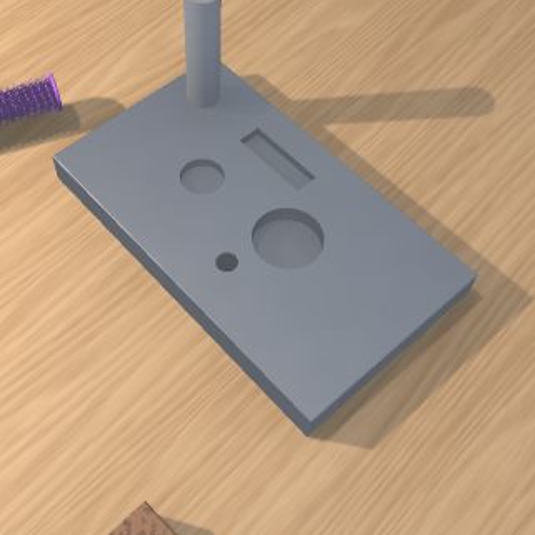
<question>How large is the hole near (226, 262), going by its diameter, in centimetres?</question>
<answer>1.0</answer>
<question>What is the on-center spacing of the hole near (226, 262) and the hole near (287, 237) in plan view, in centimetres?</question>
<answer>2.9</answer>
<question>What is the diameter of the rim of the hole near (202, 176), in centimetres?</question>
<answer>2.0</answer>
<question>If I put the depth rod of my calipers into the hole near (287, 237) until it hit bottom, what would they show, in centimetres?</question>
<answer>0.9</answer>
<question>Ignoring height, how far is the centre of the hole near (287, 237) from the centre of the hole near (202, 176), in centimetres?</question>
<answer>5.0</answer>
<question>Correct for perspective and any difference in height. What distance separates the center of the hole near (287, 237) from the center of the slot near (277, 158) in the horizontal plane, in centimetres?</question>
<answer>4.3</answer>
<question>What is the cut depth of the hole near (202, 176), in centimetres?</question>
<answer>0.5</answer>
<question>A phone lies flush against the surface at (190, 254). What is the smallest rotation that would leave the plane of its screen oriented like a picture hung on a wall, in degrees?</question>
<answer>90</answer>
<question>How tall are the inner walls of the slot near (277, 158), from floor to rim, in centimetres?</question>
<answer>0.5</answer>
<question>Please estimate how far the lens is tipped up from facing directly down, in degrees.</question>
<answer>31</answer>
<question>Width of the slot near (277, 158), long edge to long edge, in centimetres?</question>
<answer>1.1</answer>
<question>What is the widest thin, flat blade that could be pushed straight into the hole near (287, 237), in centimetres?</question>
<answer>3.1</answer>
